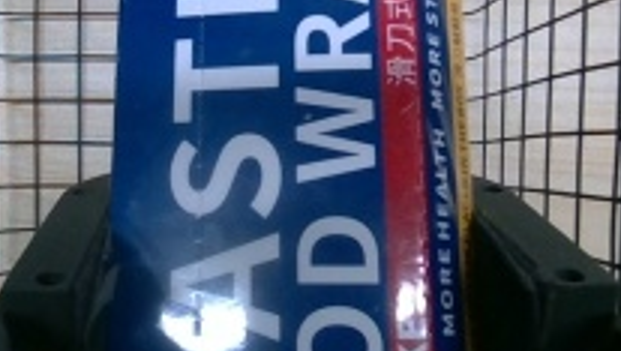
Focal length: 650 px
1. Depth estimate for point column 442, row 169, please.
8.1 centimetres
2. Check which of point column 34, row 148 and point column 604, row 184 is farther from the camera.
Point column 604, row 184
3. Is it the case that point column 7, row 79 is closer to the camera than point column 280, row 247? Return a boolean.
False
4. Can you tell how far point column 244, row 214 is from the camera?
7.9 centimetres
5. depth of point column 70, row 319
6.7 centimetres
